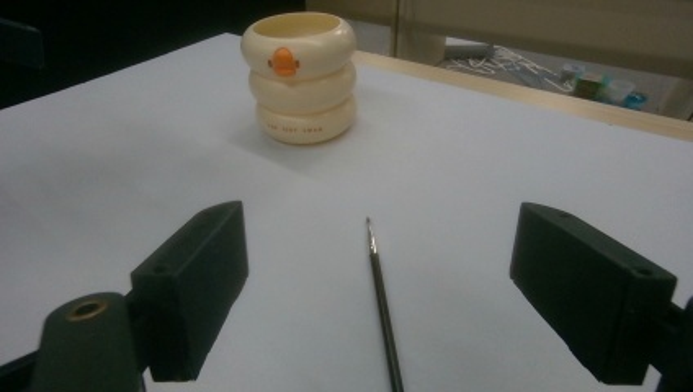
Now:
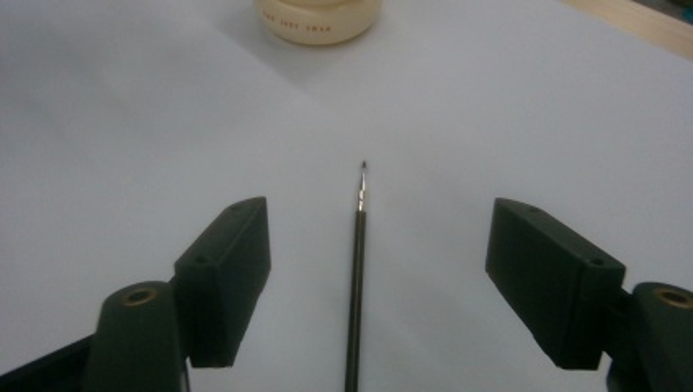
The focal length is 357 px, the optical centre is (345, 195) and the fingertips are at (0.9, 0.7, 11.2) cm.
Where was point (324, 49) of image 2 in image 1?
[318, 145]
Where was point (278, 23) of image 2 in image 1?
[280, 130]
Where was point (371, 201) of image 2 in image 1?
[380, 246]
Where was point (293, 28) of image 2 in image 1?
[292, 132]
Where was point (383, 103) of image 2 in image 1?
[374, 176]
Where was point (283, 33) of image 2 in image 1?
[284, 137]
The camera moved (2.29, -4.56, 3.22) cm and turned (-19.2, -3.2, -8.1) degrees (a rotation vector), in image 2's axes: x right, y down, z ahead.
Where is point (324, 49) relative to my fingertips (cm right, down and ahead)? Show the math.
Match in image 1: (318, 145)
Lens distortion: small
With the camera's turn undone = (318, 145) rotated by (19.2, 3.2, 8.1) degrees = (353, 10)
Shift in y = 10 - 49 = -39 px
Pixels from centre = 10 - 195 = -185 px
Depth = (focal length * move down - pixels from centre * move ahead) / shift = (357 * (-4.56) - (-185) * 3.22) / (-39) = (-1627.92 - (-595.7)) / (-39) = -1032.22 / (-39) = 26.5 cm
Right of the camera = (x - centre x) * depth / focal length = (324 - 345) * 26.5 / 357 = -1.6 cm
Down from the camera = (y - centre y) * depth / focal length = (49 - 195) * 26.5 / 357 = -10.8 cm
From the fingertips = (right, down, depth) - fingertips = (-1.6, -10.8, 26.5) - (0.9, 0.7, 11.2) = (-2.5, -11.5, 15.3) cm
Between the fingers? no
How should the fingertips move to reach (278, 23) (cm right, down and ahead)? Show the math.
Match in image 1: (280, 130)
Lens distortion: small
With the camera's turn undone = (280, 130) rotated by (19.2, 3.2, 8.1) degrees = (313, -14)
Shift in y = -14 - 23 = -37 px
Pixels from centre = -14 - 195 = -209 px
Depth = (focal length * move down - pixels from centre * move ahead) / shift = (357 * (-4.56) - (-209) * 3.22) / (-37) = (-1627.92 - (-672.98)) / (-37) = -954.94 / (-37) = 25.8 cm
Right of the camera = (x - centre x) * depth / focal length = (278 - 345) * 25.8 / 357 = -4.8 cm
Down from the camera = (y - centre y) * depth / focal length = (23 - 195) * 25.8 / 357 = -12.4 cm
From the fingertips = (right, down, depth) - fingertips = (-4.8, -12.4, 25.8) - (0.9, 0.7, 11.2) = (-5.7, -13.1, 14.6) cm
Between the fingers? no
